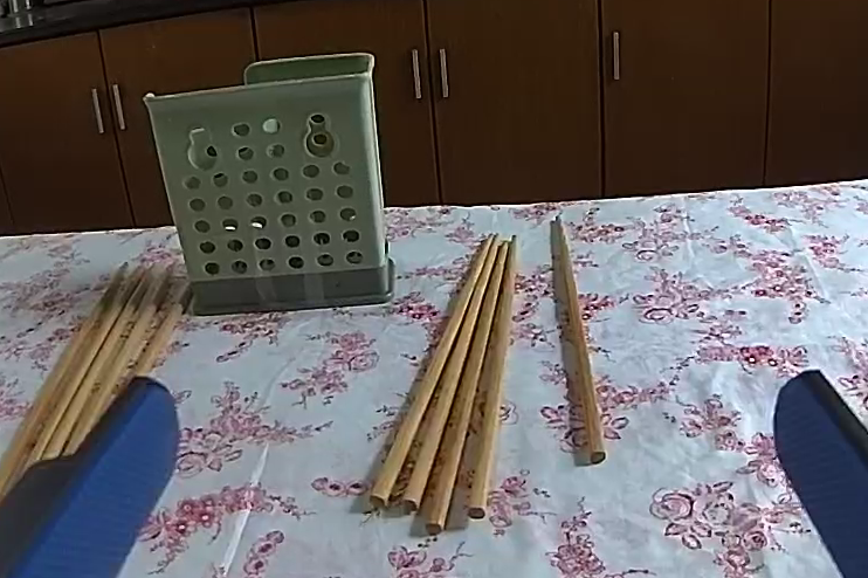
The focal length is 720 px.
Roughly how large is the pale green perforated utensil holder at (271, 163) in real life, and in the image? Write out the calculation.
Physical size: about 15.5 cm
Edge pixels: (256, 62), (280, 308)
Size in the image = sqrt((280 - 256)^2 + (308 - 62)^2) = 247 px
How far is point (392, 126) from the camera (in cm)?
159.0
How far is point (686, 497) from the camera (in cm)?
26.4
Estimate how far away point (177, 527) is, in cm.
25.7
